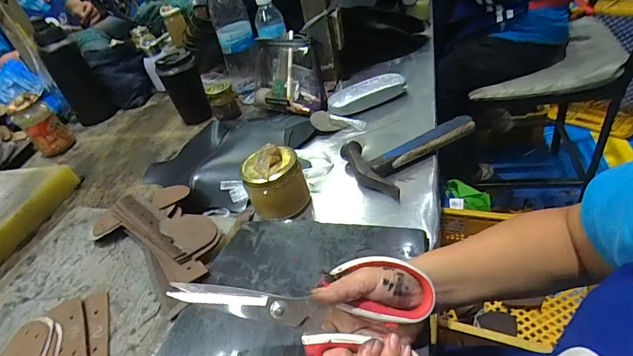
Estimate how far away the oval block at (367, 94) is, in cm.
72.3
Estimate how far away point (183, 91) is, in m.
0.79
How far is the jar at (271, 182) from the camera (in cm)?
52.4
